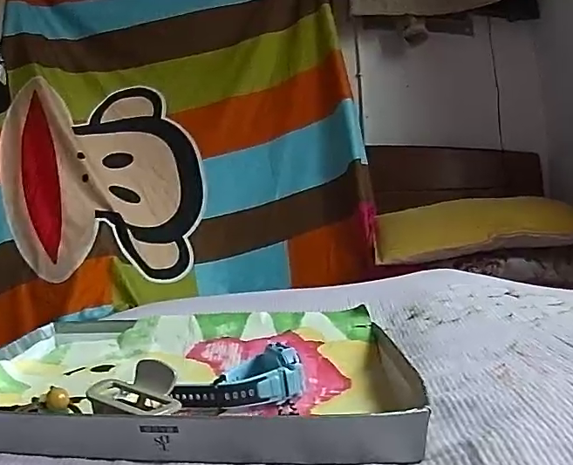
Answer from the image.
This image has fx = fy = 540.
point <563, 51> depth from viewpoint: 169 centimetres.
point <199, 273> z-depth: 164 centimetres.
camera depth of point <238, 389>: 37 centimetres.
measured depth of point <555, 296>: 57 centimetres.
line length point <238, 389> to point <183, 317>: 19 centimetres.
